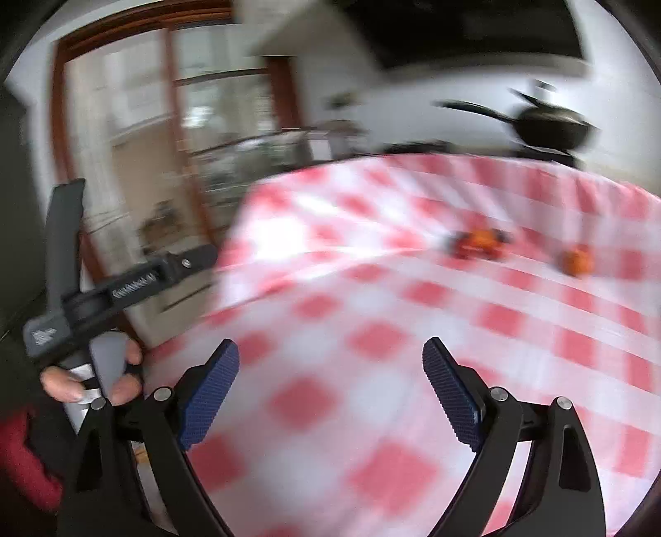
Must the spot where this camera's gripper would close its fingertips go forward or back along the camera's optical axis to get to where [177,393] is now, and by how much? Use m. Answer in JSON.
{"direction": "back", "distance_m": 0.060}

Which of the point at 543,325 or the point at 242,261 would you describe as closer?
the point at 543,325

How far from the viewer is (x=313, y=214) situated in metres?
0.42

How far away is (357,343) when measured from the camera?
12.03 inches

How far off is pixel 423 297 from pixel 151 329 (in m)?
2.02

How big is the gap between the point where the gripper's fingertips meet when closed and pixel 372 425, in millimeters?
134

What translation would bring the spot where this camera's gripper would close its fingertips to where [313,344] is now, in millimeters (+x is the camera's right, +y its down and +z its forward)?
(-25, 55, 189)

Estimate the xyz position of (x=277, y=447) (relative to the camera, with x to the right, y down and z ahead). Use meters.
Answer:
(-0.051, 0.165, 0.197)

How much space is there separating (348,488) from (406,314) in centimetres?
23.6

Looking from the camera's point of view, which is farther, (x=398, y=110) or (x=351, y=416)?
(x=398, y=110)

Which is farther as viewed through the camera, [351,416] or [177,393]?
[351,416]

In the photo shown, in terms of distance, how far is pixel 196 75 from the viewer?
1.05 meters

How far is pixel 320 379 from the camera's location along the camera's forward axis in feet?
0.87

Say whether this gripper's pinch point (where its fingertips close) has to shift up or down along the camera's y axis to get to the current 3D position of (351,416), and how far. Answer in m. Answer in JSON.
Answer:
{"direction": "down", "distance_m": 0.101}

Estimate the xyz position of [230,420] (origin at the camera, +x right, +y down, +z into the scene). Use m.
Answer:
(-0.110, 0.160, 0.229)

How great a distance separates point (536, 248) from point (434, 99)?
857 millimetres

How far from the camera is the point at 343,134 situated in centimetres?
100.4

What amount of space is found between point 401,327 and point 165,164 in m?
2.58

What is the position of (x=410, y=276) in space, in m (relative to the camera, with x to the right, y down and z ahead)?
(0.132, 0.005, 0.414)

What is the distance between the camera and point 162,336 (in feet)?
4.95

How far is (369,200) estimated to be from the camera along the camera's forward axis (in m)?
0.48

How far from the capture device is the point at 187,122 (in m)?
1.13

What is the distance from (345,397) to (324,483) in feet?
0.32

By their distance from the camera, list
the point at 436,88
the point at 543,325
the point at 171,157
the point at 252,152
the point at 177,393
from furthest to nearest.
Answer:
the point at 171,157, the point at 252,152, the point at 436,88, the point at 543,325, the point at 177,393

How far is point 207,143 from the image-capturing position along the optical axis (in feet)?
4.07

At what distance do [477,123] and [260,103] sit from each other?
1.32 m

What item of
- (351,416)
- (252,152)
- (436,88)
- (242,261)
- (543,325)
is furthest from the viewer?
(252,152)
